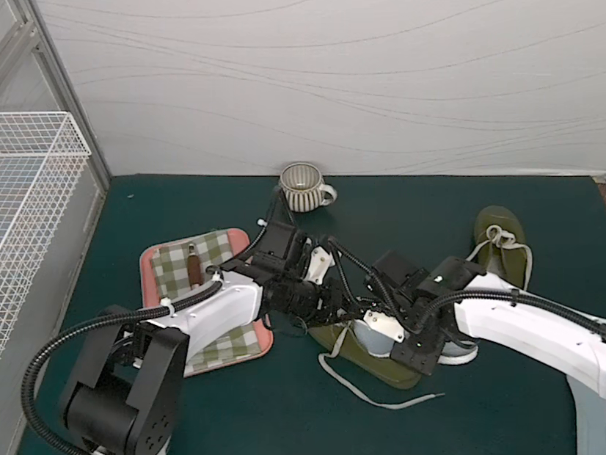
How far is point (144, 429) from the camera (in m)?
0.479
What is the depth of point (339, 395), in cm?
92.0
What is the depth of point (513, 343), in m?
0.566
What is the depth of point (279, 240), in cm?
76.8
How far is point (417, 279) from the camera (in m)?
0.692
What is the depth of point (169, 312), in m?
0.537
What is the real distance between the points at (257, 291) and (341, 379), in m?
0.334
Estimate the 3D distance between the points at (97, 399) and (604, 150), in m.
1.136
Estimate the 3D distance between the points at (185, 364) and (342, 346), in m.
0.428
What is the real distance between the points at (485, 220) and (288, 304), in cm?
52.3
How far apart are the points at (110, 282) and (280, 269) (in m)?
0.472
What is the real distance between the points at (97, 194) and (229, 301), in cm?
77.6
